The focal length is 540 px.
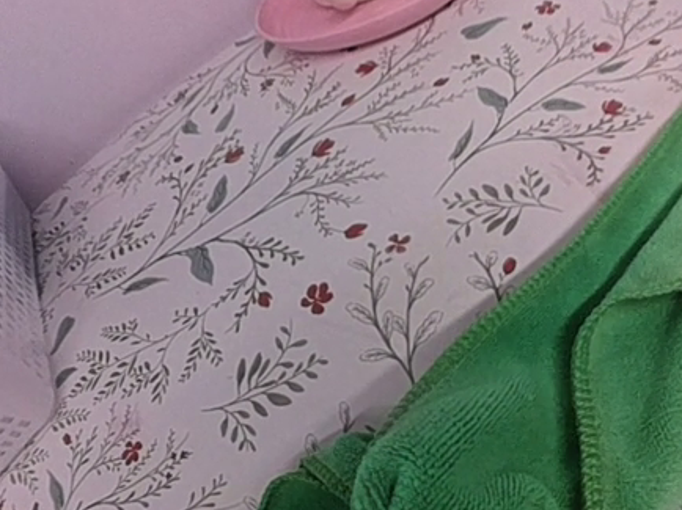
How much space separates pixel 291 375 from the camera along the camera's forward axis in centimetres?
23.4

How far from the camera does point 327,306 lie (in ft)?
0.808

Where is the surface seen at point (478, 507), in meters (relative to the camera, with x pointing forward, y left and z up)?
(0.102, -0.028, -0.053)

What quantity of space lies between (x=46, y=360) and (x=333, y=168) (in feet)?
0.741

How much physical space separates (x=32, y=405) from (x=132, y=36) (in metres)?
0.341

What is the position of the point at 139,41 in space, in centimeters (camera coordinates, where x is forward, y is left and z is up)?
(45.8, 19.3, 20.2)

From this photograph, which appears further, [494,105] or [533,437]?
[494,105]

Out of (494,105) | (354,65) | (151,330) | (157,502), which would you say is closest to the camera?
(157,502)

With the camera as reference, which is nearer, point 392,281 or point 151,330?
point 392,281

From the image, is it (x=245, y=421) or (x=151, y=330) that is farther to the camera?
(x=151, y=330)

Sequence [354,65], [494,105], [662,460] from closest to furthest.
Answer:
1. [662,460]
2. [494,105]
3. [354,65]

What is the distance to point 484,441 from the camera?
0.369 ft

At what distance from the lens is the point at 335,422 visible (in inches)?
8.28

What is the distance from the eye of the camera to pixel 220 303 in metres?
0.281

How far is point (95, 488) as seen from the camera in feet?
0.822

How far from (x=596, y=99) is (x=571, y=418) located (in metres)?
0.179

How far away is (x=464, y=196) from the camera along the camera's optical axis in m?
0.246

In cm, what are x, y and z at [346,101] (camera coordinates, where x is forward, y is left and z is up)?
(33.4, -0.3, 9.8)

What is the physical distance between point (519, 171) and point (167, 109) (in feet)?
1.105

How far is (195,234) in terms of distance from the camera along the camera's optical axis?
0.326 m

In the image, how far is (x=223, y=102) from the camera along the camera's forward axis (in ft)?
1.348

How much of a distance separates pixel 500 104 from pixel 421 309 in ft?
0.413

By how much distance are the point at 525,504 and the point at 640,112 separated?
0.204m
